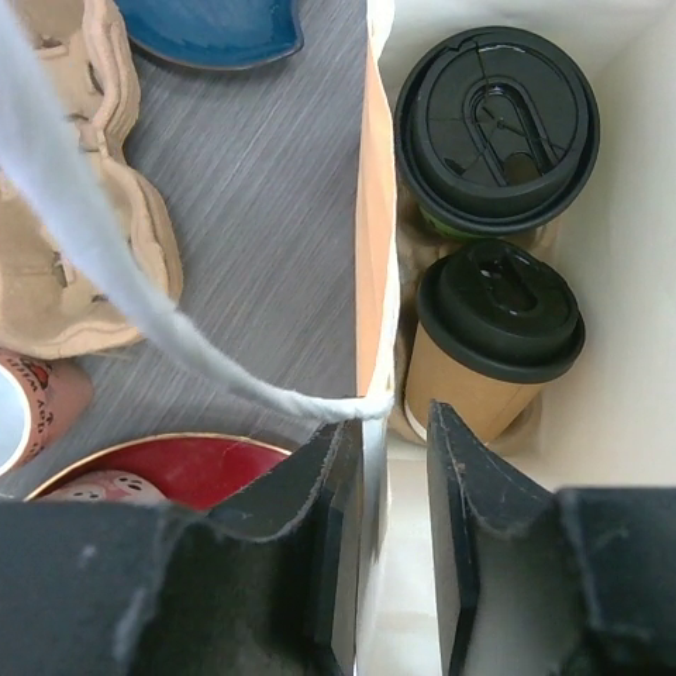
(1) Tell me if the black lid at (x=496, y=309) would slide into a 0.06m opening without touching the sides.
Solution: No
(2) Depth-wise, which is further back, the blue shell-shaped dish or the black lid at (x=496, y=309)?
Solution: The blue shell-shaped dish
